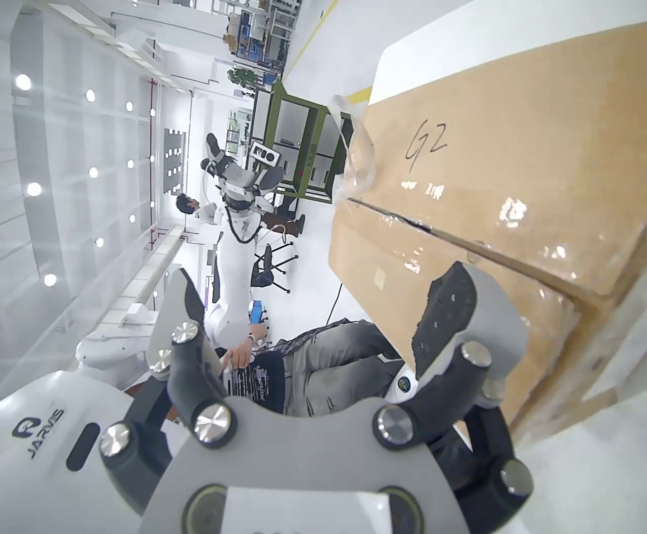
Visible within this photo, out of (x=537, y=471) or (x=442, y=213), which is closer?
(x=442, y=213)

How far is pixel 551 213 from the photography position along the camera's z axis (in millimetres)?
112

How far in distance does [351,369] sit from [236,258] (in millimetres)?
621

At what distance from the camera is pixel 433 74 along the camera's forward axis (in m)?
0.424

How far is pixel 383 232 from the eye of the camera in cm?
25.6

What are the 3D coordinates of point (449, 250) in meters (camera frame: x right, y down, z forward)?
(0.097, -0.006, 0.171)

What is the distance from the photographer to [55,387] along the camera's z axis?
346 millimetres

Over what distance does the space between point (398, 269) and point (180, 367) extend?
0.198m

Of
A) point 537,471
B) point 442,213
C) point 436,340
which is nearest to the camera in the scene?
point 436,340

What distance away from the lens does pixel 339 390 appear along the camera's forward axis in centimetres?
92.1

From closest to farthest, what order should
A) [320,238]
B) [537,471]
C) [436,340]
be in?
[436,340] < [537,471] < [320,238]

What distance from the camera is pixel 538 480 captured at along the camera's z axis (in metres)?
0.227

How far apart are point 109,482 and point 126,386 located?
0.667ft

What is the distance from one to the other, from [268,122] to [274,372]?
149.3 centimetres

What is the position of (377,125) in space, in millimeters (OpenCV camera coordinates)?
(75, -160, 284)

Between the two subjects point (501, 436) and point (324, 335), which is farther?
point (324, 335)

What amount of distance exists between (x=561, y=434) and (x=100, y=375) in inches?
28.03

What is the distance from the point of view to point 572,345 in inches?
3.97

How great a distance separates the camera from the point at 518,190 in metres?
0.129

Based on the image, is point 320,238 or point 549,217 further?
point 320,238

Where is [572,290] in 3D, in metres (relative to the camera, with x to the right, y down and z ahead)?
(0.118, 0.014, 0.101)

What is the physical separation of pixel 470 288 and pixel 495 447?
0.047 meters

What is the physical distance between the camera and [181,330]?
81 millimetres
